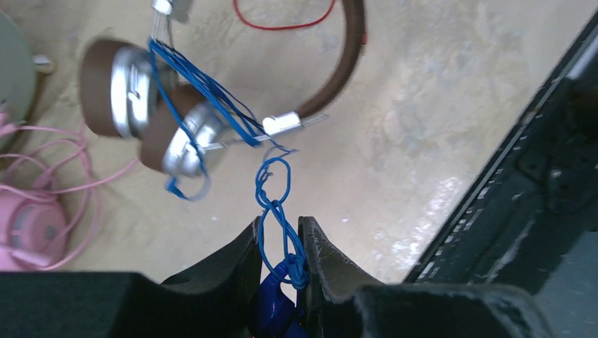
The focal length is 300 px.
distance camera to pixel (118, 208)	399 mm.
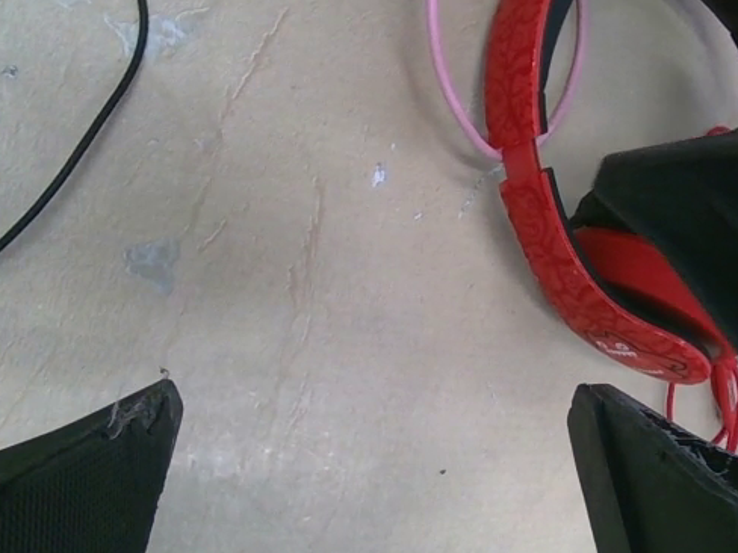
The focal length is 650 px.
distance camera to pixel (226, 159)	220 mm.
